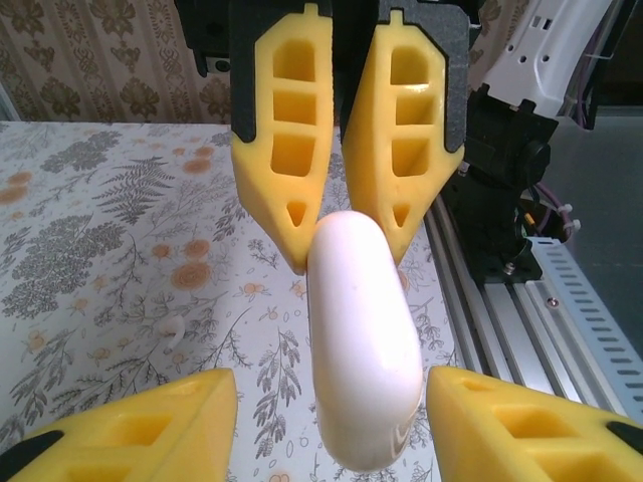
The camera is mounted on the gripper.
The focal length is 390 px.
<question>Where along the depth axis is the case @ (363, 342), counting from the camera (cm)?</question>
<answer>I'd estimate 7 centimeters.</answer>
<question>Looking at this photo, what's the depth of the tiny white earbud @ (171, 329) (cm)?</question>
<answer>35 centimeters or so.</answer>
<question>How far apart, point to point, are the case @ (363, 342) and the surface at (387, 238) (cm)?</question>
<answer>It comes to 4 centimeters.</answer>
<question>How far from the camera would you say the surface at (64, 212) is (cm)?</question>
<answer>48 centimeters or so.</answer>
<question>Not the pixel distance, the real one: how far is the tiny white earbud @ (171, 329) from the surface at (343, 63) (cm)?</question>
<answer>I'd say 29 centimeters.</answer>
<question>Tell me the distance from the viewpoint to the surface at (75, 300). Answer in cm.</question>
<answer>I'd estimate 38 centimeters.</answer>
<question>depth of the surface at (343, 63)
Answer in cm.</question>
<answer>Close to 14 centimeters.</answer>
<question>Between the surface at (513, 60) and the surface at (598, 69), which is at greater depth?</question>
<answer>My answer is the surface at (598, 69).</answer>
